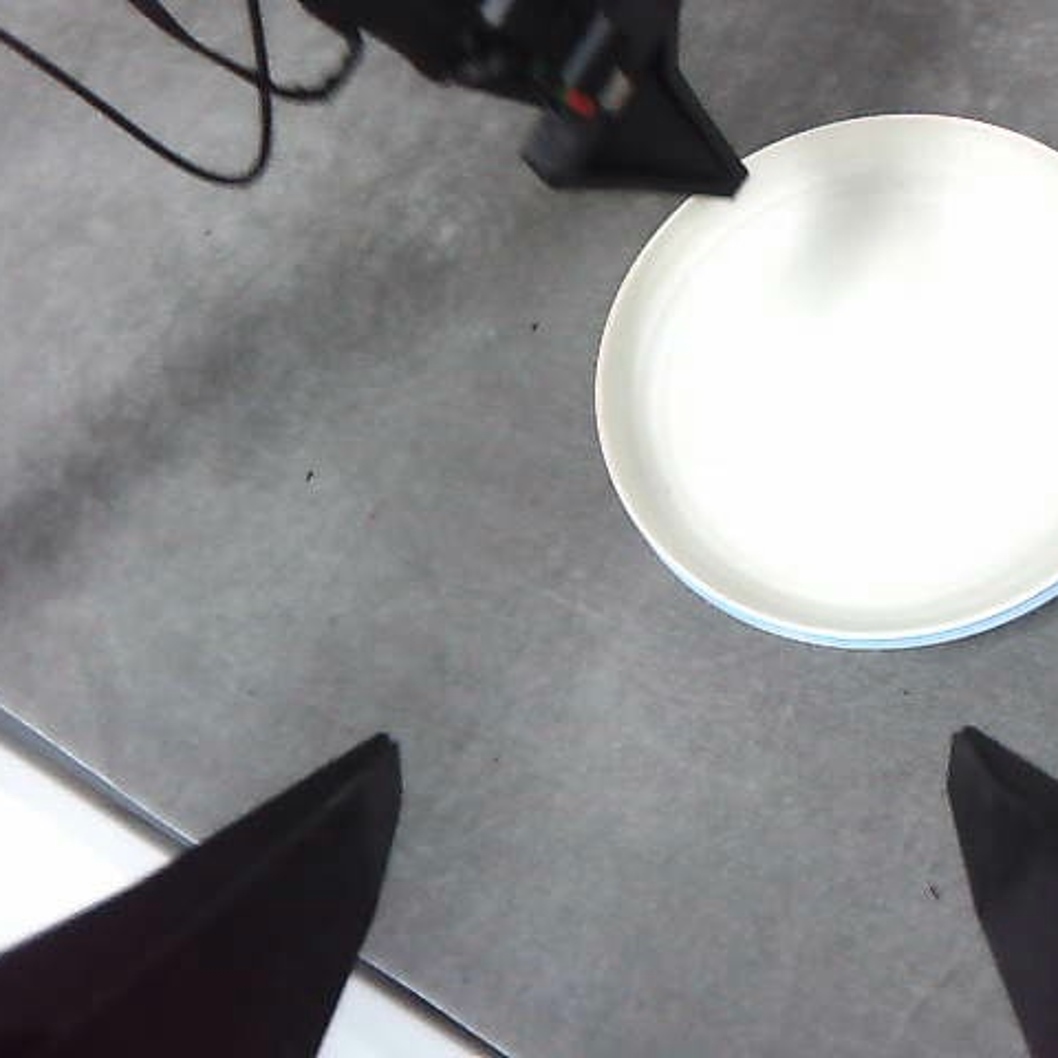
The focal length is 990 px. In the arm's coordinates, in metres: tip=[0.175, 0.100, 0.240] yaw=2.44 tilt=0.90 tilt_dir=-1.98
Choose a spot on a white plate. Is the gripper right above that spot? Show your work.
White plate: pixel (889, 373)
Going straight down, the gripper lands at: (911, 931)
Error right in the image ~ 0.014 m, after correcting for the viewing angle (in raw pixels, the point is left of the landing spot)
Error up in the image ~ 0.197 m
Image right, in the arm's axes = (cos(yaw), sin(yaw)) = (cos(2.44), sin(2.44)) = (-0.764, 0.645)
Image up, in the arm's axes = (-sin(yaw), cos(yaw)) = (-0.645, -0.764)
Move = error right * image right + error up * image up = 0.014 * (-0.764, 0.645) + 0.197 * (-0.645, -0.764) = (-0.138, -0.141) m
New position = tip + move = (0.175, 0.100) + (-0.138, -0.141) = (0.037, -0.041) m
Distance to move = sqrt((-0.138)**2 + (-0.141)**2) = 0.197 m
Lined up (within 0.02 m)? 0.197 >= 0.02, so no
